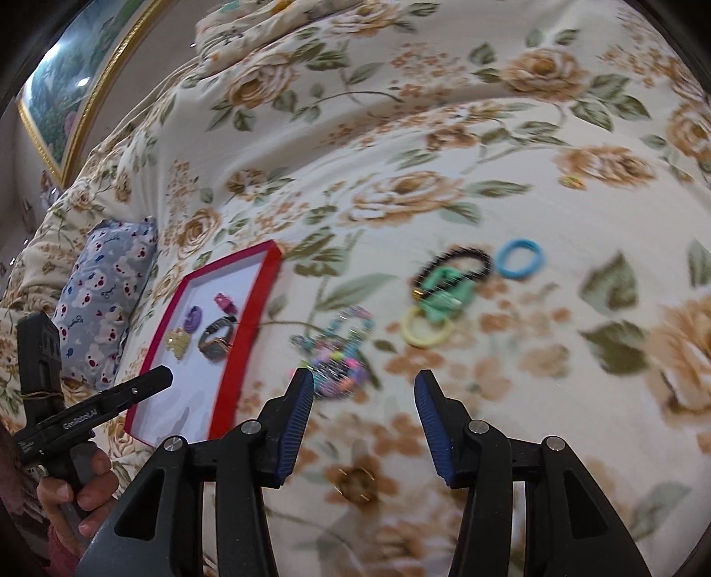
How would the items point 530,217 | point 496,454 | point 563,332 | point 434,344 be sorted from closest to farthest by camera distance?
point 496,454 → point 563,332 → point 434,344 → point 530,217

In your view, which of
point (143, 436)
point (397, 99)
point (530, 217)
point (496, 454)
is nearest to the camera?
point (496, 454)

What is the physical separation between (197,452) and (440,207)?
289mm

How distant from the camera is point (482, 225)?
0.754 feet

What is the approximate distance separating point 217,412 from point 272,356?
0.256 feet

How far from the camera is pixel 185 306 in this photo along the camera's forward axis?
1.318 ft

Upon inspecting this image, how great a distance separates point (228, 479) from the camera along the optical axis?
2.08 inches

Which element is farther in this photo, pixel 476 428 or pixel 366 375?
pixel 366 375

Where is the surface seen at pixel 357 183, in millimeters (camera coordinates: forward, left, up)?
(383, 6, 181)

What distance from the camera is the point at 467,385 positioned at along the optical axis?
155mm

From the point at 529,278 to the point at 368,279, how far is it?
144 millimetres

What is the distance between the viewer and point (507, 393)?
0.139m

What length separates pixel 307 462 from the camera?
0.159 m

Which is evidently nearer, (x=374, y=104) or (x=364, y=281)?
(x=364, y=281)

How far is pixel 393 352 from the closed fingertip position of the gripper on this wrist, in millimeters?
74

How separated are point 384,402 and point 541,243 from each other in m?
0.178

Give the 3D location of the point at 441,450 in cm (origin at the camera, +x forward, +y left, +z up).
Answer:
(7.4, -2.5, -4.6)

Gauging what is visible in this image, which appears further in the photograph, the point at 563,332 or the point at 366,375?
the point at 366,375

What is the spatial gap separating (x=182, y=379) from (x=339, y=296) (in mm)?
239

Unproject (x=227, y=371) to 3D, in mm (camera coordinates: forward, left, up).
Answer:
(233, 126, -63)

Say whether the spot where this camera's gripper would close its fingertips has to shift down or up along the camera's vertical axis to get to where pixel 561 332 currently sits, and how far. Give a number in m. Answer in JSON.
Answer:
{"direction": "up", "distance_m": 0.018}

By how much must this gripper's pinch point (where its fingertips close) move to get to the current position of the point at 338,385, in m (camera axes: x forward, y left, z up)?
(0.060, 0.017, -0.021)

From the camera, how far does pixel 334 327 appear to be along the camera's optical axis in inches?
9.50

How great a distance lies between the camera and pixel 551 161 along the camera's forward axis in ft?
0.786

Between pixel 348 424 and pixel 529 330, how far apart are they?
136 mm

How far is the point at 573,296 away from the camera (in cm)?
15.2

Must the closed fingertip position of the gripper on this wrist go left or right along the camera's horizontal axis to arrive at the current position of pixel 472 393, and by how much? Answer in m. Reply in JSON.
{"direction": "right", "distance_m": 0.066}
